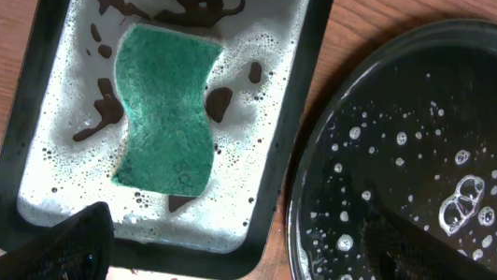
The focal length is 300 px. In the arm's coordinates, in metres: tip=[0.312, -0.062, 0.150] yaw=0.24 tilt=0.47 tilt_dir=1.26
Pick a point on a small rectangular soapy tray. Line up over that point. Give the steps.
Small rectangular soapy tray: pixel (10, 231)
Spot straight below the gripper: (191, 147)
Error right in the picture ≈ -0.120 m
Error up in the picture ≈ -0.052 m
Picture right, in the arm's axes = (cos(yaw), sin(yaw)) = (cos(0.24), sin(0.24)) = (0.971, 0.238)
Picture up, in the arm's axes = (-sin(yaw), cos(yaw)) = (-0.238, 0.971)
Move = error right · picture right + error up · picture up = -0.120 · (0.971, 0.238) + (-0.052) · (-0.238, 0.971) = (-0.104, -0.079) m
New position = tip + move = (0.312, -0.062) + (-0.104, -0.079) = (0.208, -0.141) m
Distance to move = √((-0.104)² + (-0.079)²) = 0.131 m
Lined up before the move (within 0.02 m)? 0.131 ≥ 0.02, so no
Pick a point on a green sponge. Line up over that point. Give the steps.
Green sponge: pixel (166, 58)
Spot straight below the gripper: (191, 147)
Error right in the picture ≈ -0.018 m
Error up in the picture ≈ 0.063 m
Picture right, in the arm's axes = (cos(yaw), sin(yaw)) = (cos(0.24), sin(0.24)) = (0.971, 0.238)
Picture up, in the arm's axes = (-sin(yaw), cos(yaw)) = (-0.238, 0.971)
Move = error right · picture right + error up · picture up = -0.018 · (0.971, 0.238) + 0.063 · (-0.238, 0.971) = (-0.032, 0.057) m
New position = tip + move = (0.312, -0.062) + (-0.032, 0.057) = (0.280, -0.005) m
Distance to move = √((-0.032)² + 0.057²) = 0.065 m
Lined up before the move (within 0.02 m)? 0.065 ≥ 0.02, so no
